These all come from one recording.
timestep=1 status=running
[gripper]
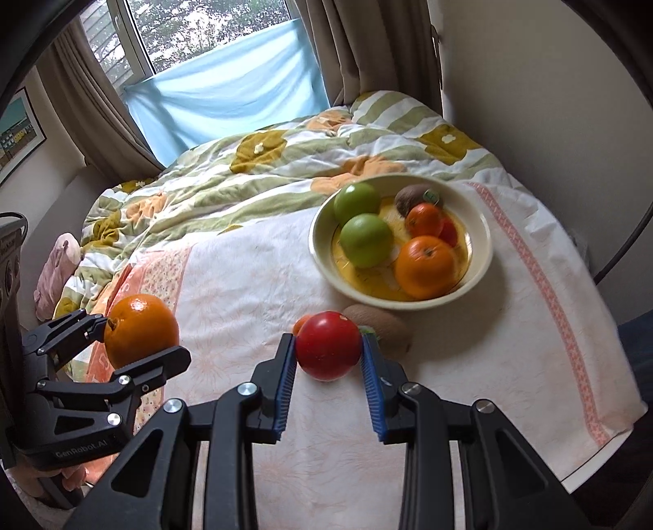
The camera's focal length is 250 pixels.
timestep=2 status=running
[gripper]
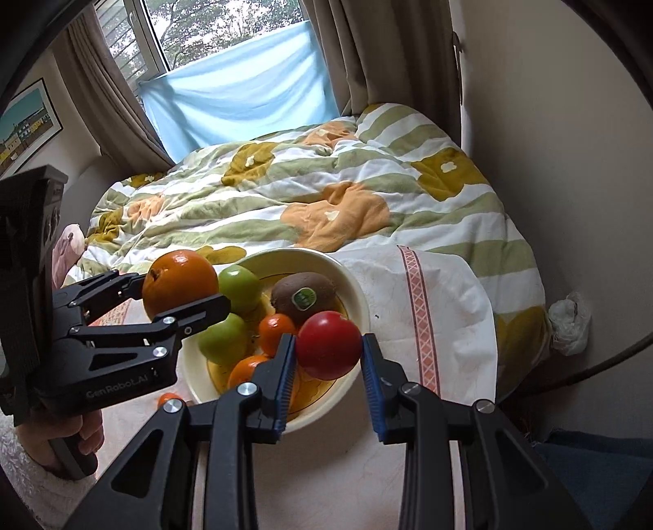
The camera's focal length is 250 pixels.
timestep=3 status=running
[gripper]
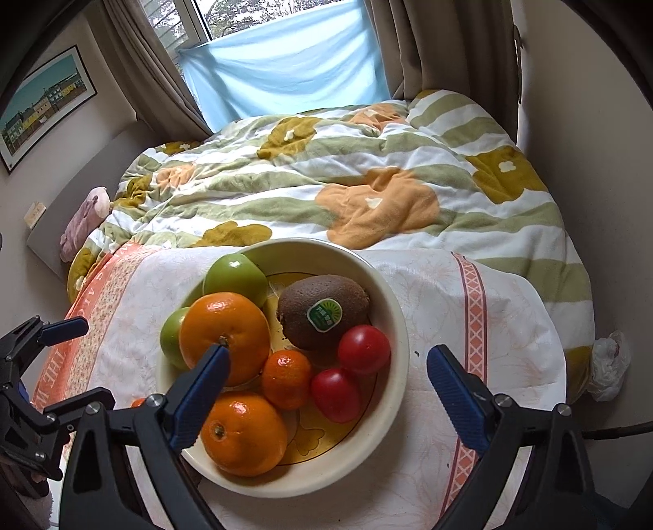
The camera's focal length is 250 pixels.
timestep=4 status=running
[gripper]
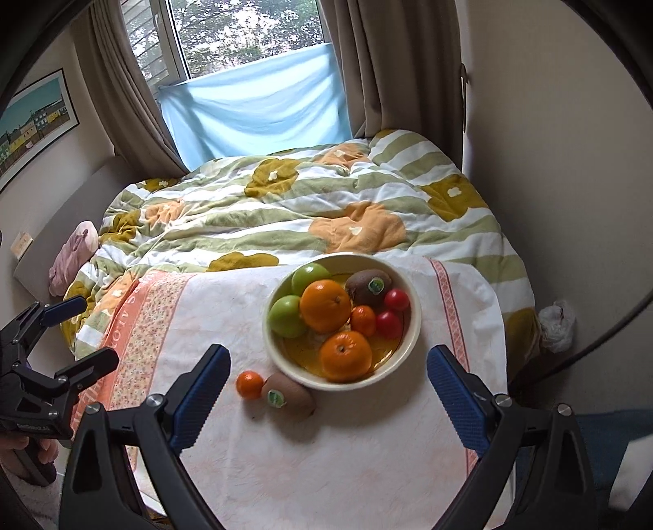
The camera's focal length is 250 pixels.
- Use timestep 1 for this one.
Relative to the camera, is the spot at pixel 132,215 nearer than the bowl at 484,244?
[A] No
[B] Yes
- [A]
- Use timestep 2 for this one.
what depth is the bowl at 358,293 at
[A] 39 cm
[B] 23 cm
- [B]
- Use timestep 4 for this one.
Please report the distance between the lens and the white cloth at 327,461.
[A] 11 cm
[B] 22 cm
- [B]
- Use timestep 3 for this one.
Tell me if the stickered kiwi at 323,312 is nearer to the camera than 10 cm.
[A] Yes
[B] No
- [B]
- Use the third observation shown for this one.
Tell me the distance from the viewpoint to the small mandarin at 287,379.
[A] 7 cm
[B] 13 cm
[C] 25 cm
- [B]
